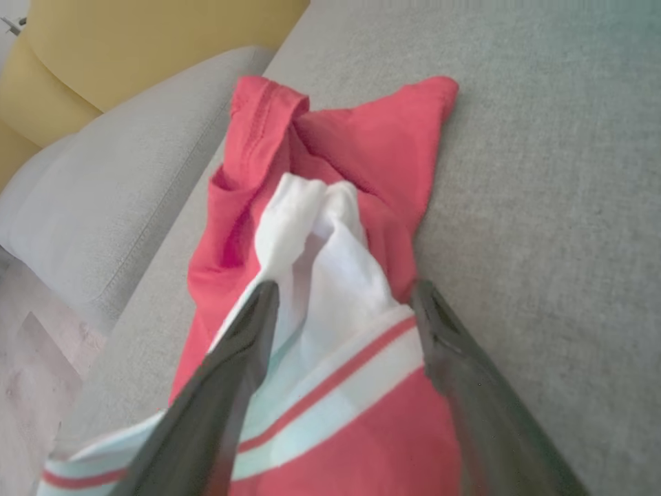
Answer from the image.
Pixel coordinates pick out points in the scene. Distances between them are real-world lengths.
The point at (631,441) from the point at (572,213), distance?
7.6 centimeters.
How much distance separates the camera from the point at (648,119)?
12.3 centimeters.
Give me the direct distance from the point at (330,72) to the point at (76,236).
52.4 centimeters.
